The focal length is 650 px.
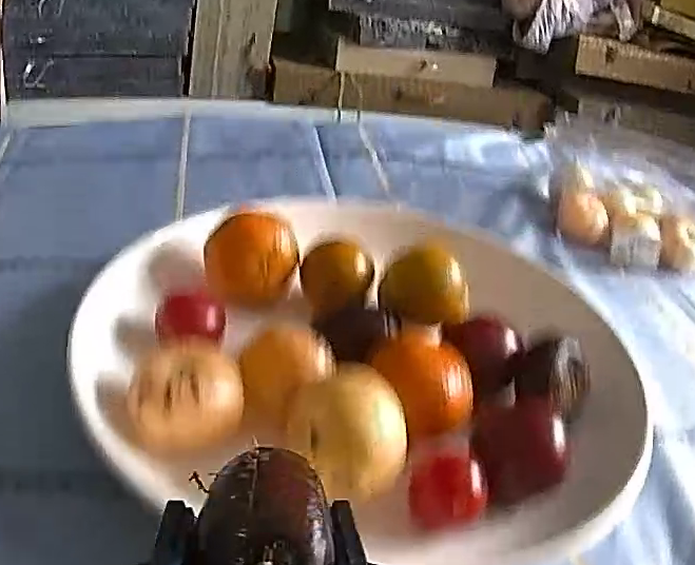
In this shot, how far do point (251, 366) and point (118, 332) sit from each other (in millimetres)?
71

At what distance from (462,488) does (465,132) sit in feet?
1.540

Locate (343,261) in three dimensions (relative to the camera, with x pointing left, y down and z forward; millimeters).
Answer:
(2, -10, 323)

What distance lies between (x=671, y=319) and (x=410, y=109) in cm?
102.2

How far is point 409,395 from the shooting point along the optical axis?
24.4 cm

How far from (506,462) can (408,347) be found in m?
0.059

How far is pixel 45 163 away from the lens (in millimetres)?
471

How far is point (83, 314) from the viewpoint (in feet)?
0.851

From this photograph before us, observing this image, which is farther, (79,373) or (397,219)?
(397,219)

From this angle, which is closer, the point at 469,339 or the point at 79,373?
the point at 79,373

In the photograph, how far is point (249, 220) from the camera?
0.314m

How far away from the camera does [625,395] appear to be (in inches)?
10.85

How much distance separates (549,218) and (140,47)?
3.313 ft

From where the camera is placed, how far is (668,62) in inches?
49.75

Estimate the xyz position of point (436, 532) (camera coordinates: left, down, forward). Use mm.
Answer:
(-34, 89, 219)

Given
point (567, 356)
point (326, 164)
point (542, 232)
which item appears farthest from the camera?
point (326, 164)

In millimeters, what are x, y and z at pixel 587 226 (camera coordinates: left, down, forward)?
(-183, -45, 469)

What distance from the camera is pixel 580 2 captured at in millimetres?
1202

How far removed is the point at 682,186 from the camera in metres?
0.487

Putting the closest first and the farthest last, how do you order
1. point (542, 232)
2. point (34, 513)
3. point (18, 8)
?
point (34, 513) → point (542, 232) → point (18, 8)

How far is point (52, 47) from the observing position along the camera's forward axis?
1.164m

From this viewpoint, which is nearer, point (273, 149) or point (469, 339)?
point (469, 339)

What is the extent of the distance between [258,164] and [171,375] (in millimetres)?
307
